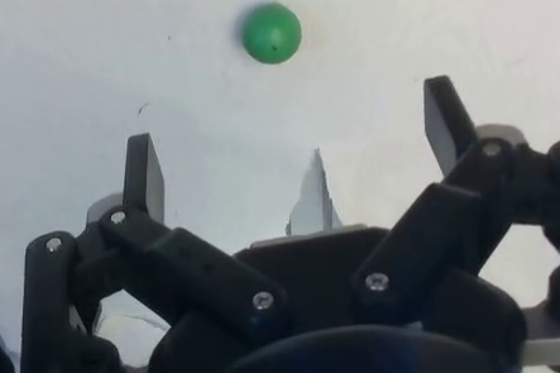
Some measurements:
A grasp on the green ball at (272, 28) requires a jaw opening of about 4 centimetres.
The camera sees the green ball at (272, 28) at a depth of 56 centimetres.
